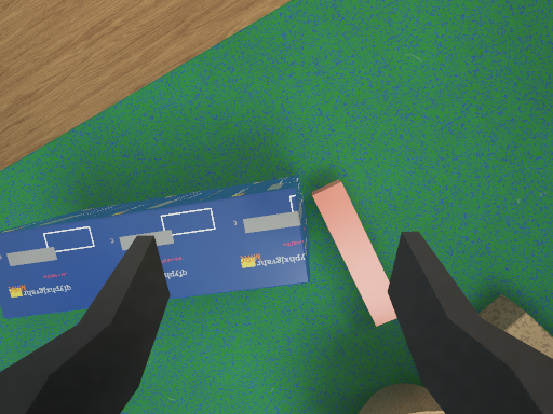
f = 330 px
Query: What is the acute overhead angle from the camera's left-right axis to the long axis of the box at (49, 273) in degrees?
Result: 9
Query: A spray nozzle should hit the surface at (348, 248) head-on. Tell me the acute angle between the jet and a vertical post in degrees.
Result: 0
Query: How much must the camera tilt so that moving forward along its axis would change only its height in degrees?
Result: 11
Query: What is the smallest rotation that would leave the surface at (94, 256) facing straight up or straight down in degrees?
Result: 0
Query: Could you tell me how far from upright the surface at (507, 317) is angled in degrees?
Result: 0
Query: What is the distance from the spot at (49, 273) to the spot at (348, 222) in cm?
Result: 20
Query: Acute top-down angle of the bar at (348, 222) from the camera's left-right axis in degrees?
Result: 63
